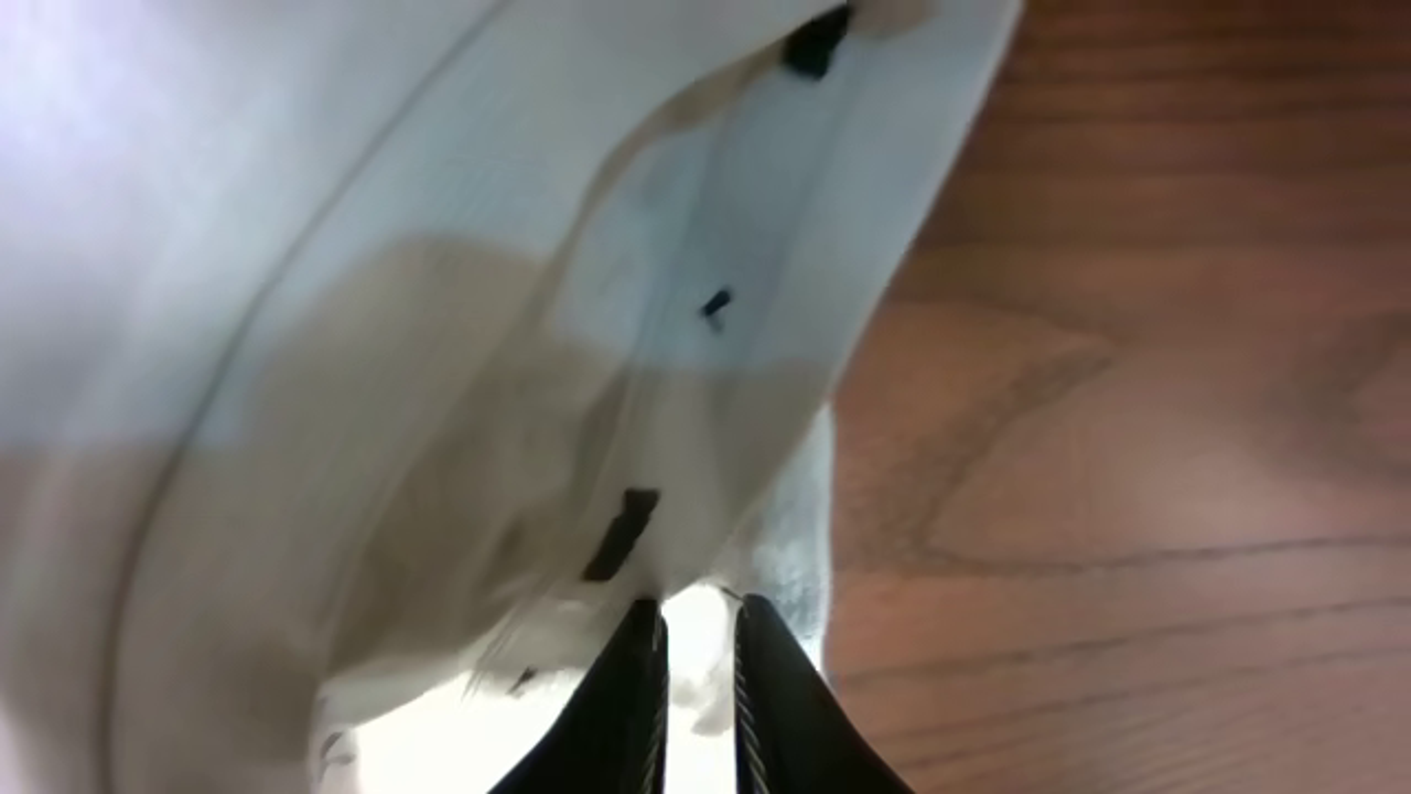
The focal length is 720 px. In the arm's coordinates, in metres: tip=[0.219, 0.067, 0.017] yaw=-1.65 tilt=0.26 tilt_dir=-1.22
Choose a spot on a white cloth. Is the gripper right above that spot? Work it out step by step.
White cloth: at (384, 217)
Where the gripper would land: (662, 557)
Error right in the image ≈ -0.036 m
Error up in the image ≈ 0.056 m
Image right, in the arm's axes = (cos(yaw), sin(yaw)) = (cos(-1.65), sin(-1.65)) = (-0.079, -0.997)
Image up, in the arm's axes = (-sin(yaw), cos(yaw)) = (0.997, -0.079)
Move = error right · image right + error up · image up = -0.036 · (-0.079, -0.997) + 0.056 · (0.997, -0.079) = (0.059, 0.031) m
Goal = tip + move = (0.219, 0.067) + (0.059, 0.031) = (0.278, 0.098) m
Length of the move = √(0.059² + 0.031²) = 0.067 m
Lined up (within 0.02 m)? 0.067 ≥ 0.02, so no
